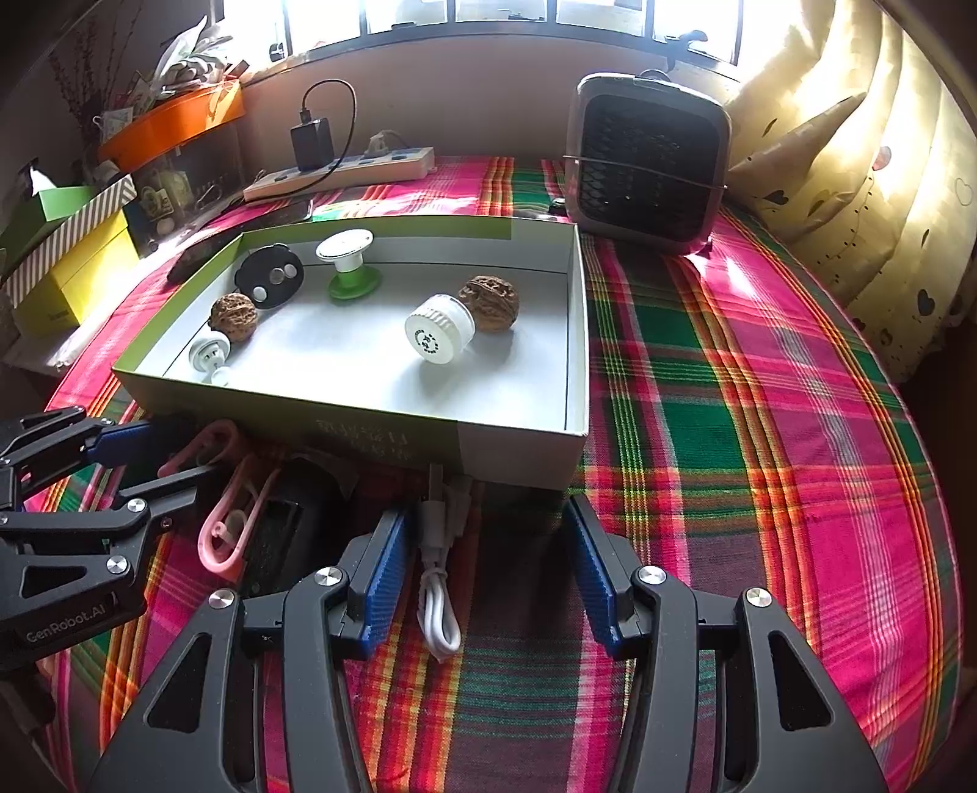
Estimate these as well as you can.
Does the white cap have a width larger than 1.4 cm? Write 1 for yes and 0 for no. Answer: 1
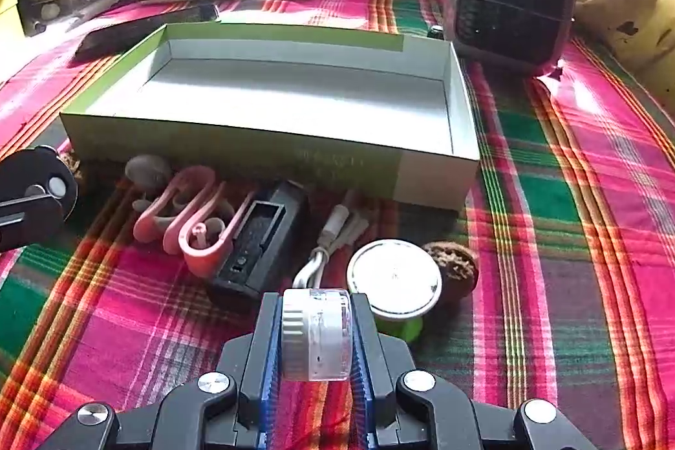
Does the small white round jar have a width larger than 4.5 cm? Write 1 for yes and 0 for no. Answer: 0
